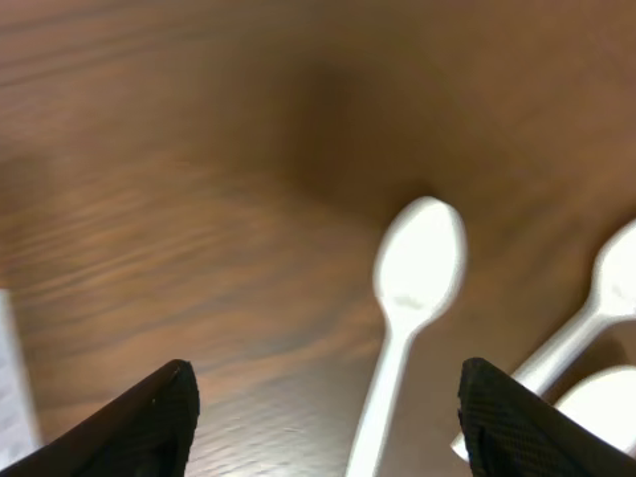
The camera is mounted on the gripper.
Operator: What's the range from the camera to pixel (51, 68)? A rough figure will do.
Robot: 23 centimetres
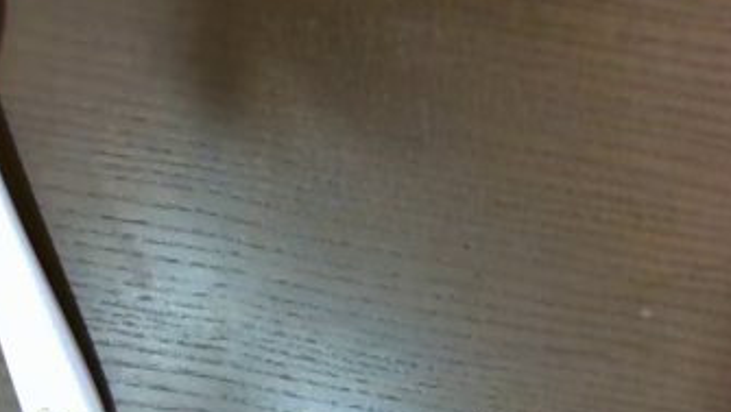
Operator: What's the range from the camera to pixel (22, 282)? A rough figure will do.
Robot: 18 centimetres
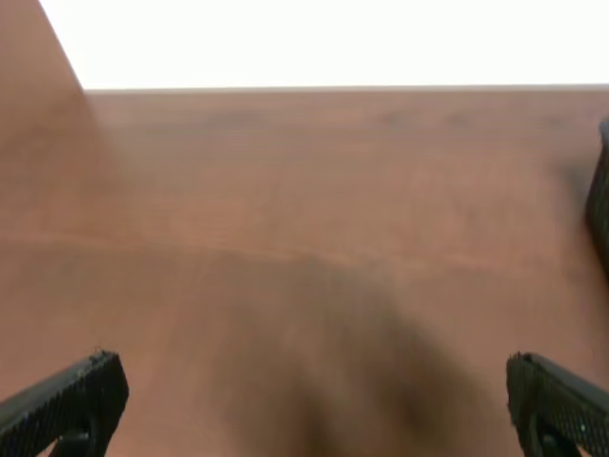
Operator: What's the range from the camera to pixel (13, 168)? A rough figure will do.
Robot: 55 centimetres
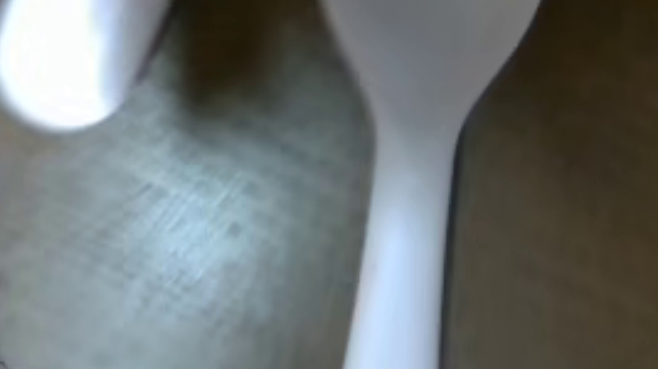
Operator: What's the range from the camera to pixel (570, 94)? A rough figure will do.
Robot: 13 centimetres
